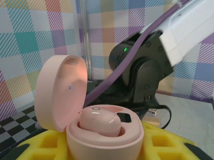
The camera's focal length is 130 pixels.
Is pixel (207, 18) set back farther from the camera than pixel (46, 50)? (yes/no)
No.
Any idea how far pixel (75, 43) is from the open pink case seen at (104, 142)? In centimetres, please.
I'd say 84.2cm.
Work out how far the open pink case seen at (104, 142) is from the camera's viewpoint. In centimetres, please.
5.1cm.
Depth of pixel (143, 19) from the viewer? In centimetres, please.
67.9cm or so.
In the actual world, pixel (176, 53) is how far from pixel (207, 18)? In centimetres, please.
I get 5.9cm.
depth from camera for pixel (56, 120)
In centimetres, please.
The depth is 6.3cm.
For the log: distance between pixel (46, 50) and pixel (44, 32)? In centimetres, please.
Close to 8.6cm.
